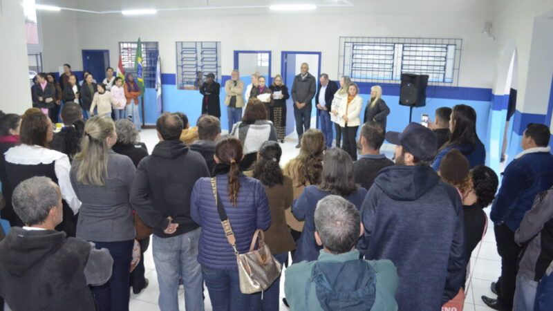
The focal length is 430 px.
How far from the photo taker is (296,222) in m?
3.14

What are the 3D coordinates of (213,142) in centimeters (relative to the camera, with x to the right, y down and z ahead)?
(-53, -11, 363)

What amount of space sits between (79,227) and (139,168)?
583mm

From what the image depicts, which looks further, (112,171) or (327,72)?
(327,72)

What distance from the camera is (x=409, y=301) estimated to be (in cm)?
221

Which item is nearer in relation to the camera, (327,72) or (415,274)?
(415,274)

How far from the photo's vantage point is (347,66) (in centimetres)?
1004

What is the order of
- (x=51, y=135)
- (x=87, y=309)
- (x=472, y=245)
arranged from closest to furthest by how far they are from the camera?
(x=87, y=309)
(x=472, y=245)
(x=51, y=135)

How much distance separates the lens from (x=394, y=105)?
9.77 meters

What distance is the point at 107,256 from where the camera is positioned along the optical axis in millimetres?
2043

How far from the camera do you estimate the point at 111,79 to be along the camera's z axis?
11195mm

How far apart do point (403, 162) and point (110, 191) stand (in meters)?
1.82

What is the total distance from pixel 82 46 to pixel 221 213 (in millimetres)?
12296

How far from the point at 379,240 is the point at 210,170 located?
187cm

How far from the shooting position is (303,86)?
9.49m

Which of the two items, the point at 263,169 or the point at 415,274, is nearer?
the point at 415,274

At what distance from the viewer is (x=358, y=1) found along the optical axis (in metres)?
9.66

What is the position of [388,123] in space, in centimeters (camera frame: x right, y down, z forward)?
(255, -73, 988)

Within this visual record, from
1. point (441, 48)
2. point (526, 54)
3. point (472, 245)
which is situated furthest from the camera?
point (441, 48)

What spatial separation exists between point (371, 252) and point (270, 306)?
1.06 m

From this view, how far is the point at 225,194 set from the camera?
254cm

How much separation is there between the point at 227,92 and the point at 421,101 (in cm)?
433

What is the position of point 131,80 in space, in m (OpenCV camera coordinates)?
(-3.72, -1.93, 11.09)
